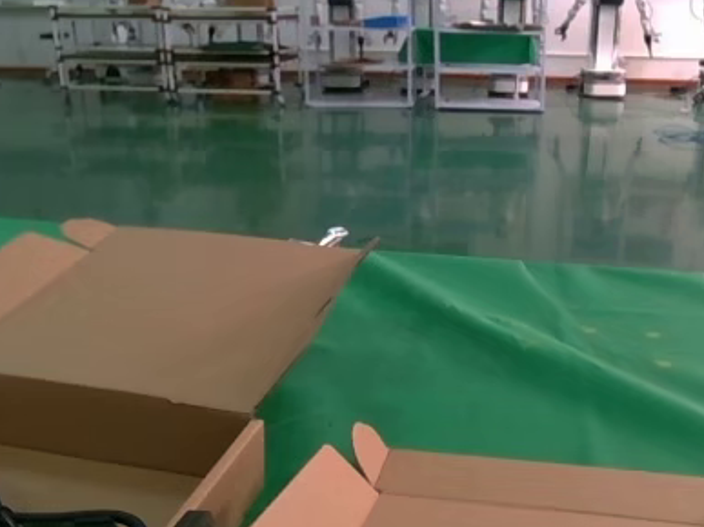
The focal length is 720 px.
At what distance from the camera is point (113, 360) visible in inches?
19.66

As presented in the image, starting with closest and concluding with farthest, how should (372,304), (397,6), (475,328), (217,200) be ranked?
(475,328) < (372,304) < (217,200) < (397,6)

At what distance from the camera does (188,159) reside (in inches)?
150.69

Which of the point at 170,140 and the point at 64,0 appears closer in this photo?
the point at 170,140

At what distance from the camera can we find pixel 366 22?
15.510 ft

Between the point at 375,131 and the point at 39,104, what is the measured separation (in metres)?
2.468

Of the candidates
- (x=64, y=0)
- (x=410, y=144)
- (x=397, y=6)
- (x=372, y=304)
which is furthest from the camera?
(x=64, y=0)

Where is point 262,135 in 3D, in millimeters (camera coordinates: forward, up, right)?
(4264, 755, -513)

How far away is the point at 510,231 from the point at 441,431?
7.544 ft

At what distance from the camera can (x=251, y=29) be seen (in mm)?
5095

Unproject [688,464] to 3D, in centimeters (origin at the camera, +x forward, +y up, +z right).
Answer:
(45.4, -13.5, 22.4)

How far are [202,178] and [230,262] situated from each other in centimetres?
296.1

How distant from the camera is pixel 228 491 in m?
0.404

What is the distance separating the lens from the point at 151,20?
523.4 centimetres

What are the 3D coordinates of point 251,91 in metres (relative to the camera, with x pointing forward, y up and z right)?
(4.948, 1.175, -0.671)

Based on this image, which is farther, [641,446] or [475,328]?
[475,328]

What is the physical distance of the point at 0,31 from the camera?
227.58 inches

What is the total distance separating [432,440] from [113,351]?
22.5cm

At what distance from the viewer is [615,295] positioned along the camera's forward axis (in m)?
0.703

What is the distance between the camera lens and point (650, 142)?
149.52 inches

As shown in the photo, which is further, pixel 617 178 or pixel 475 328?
pixel 617 178

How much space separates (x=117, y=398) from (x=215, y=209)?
2.639m

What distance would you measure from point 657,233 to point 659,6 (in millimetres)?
2814
